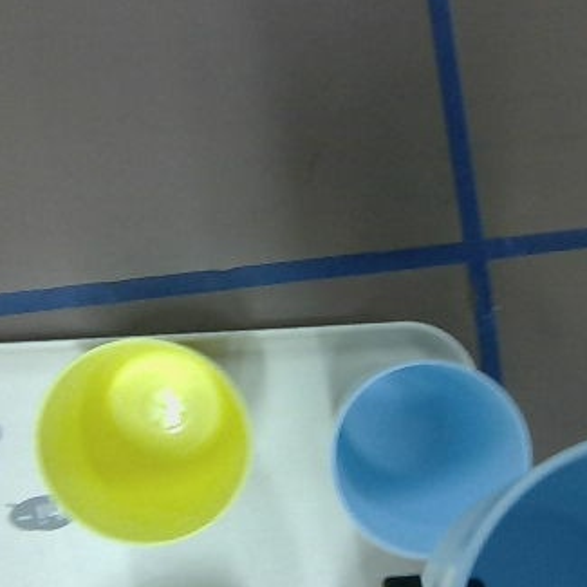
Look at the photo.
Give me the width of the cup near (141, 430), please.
0.075 m.
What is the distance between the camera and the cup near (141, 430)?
0.353 m.
